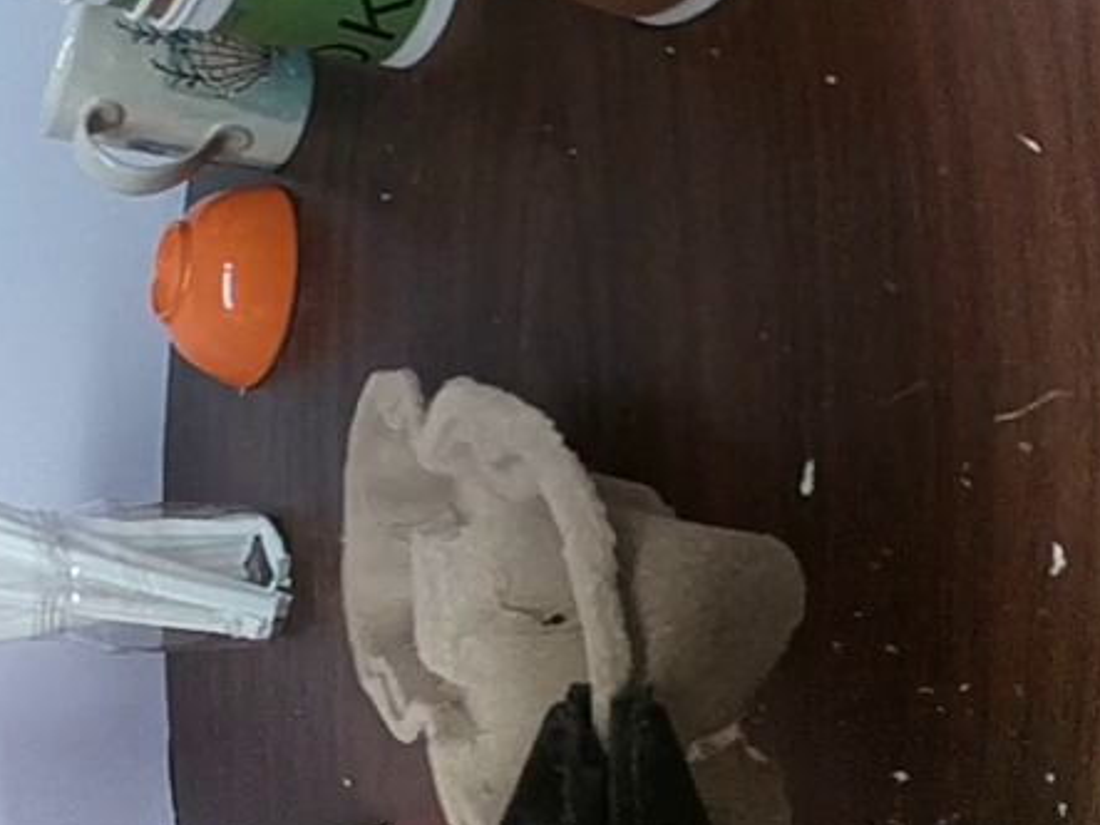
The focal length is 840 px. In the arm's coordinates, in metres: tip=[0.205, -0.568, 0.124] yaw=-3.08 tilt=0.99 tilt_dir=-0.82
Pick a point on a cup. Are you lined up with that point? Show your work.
Cup: pixel (187, 98)
Going straight down, the gripper lands at: (942, 632)
Offset right in the image ≈ -0.316 m
Offset up in the image ≈ 0.230 m
Image right, in the arm's axes = (cos(yaw), sin(yaw)) = (cos(-3.08), sin(-3.08)) = (-0.998, -0.062)
Image up, in the arm's axes = (-sin(yaw), cos(yaw)) = (0.062, -0.998)
Move = offset right × image right + offset up × image up = -0.316 × (-0.998, -0.062) + 0.230 × (0.062, -0.998) = (0.330, -0.210) m
New position = tip + move = (0.205, -0.568) + (0.330, -0.210) = (0.535, -0.778) m
Distance to move = √(0.330² + (-0.210)²) = 0.391 m
Lined up (within 0.02 m)? 0.391 ≥ 0.02, so no
